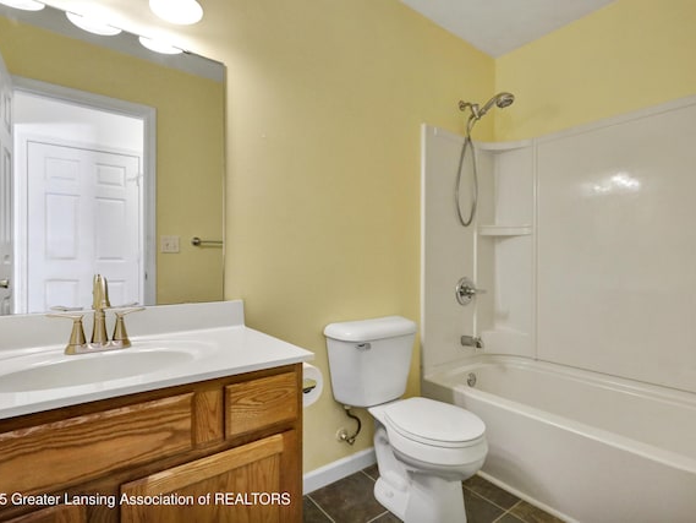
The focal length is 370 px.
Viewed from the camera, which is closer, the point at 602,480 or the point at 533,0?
the point at 602,480

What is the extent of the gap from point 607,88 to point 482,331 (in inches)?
62.4

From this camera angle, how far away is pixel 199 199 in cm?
144

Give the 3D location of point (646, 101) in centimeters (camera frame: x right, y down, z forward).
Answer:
(157, -84, 187)

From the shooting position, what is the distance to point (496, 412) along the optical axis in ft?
5.59

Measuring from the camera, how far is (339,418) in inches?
71.5

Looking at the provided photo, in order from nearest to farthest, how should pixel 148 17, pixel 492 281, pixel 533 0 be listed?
pixel 148 17 → pixel 533 0 → pixel 492 281

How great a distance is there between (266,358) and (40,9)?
1279mm

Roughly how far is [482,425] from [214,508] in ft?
3.23

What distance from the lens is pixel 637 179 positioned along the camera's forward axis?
1.85 m

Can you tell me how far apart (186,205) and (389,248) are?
1.02 m

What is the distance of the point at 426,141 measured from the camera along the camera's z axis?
209 centimetres

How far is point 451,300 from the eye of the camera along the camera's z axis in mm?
2242

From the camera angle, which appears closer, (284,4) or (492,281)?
(284,4)

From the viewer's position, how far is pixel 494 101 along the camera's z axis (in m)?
2.08

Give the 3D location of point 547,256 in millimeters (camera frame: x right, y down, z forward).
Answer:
(1228, -30, 2213)

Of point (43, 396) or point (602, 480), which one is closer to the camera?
point (43, 396)

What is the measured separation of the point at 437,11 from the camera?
2.07 meters

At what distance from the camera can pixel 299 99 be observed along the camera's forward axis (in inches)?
65.6

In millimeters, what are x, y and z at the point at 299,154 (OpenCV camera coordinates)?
(-217, -478, 1670)

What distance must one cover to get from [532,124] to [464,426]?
1.95 meters

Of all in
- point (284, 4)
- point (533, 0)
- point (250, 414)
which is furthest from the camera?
point (533, 0)

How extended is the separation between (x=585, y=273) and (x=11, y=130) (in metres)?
2.57
